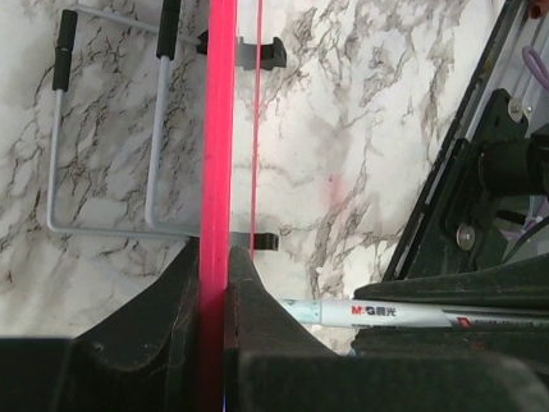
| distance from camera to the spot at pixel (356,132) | 480 mm. |
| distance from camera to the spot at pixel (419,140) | 531 mm. |
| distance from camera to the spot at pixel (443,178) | 549 mm. |
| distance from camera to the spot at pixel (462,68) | 577 mm. |
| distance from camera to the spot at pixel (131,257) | 350 mm. |
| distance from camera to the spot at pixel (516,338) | 163 mm. |
